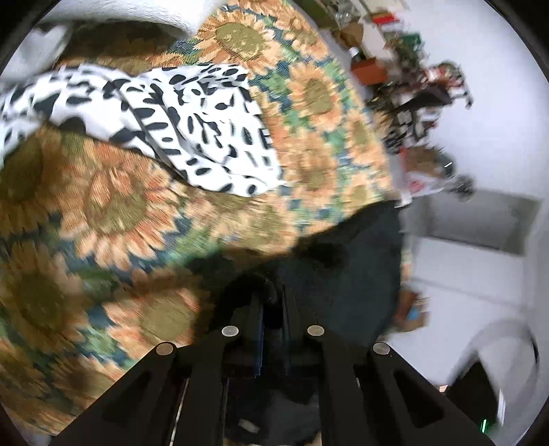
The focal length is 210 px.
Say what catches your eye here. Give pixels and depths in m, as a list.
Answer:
- sunflower-covered table (113, 206): 0.094 m

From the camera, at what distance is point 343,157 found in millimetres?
218

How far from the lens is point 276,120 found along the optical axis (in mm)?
155

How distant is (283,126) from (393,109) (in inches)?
85.93

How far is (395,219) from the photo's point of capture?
0.300 m

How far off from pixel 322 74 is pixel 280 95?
0.081 metres

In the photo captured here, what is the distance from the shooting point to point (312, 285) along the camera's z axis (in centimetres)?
19.1

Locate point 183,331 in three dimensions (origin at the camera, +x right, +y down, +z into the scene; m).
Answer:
(-0.065, 0.071, 0.131)

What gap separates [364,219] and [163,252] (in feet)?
0.739

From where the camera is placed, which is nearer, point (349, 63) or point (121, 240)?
point (121, 240)

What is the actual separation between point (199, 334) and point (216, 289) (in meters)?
0.039

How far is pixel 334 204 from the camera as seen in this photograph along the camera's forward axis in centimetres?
21.8

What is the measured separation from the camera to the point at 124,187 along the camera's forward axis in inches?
3.81

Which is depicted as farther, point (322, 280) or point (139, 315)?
point (322, 280)

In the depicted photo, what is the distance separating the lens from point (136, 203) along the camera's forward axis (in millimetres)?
103

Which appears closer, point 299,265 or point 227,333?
point 227,333

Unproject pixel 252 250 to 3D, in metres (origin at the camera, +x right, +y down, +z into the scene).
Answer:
(-0.016, 0.013, 0.160)

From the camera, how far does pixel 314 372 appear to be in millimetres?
64
